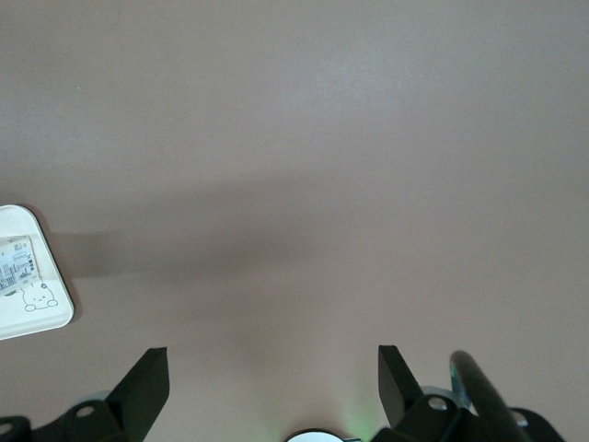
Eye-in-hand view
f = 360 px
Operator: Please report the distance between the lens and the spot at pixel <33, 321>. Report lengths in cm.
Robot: Estimated at 60.9 cm.
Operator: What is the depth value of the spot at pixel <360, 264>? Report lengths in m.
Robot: 0.580 m.
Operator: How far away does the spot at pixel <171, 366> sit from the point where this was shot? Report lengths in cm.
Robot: Maybe 63.6 cm.
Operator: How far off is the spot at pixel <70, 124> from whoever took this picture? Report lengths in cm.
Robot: It's about 53.0 cm away.
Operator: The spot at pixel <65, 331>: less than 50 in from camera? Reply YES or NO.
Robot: YES
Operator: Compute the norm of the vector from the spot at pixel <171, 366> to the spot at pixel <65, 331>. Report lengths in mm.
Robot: ~194 mm
